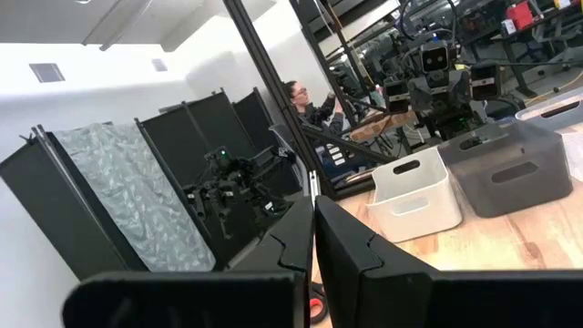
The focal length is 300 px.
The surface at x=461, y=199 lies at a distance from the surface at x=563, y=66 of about 4.13 m.
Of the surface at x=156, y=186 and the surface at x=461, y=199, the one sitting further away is the surface at x=156, y=186.
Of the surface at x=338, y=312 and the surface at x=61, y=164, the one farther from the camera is the surface at x=61, y=164.
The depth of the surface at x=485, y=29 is 3.37 m.
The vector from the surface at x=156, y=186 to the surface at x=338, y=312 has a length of 2.85 m.
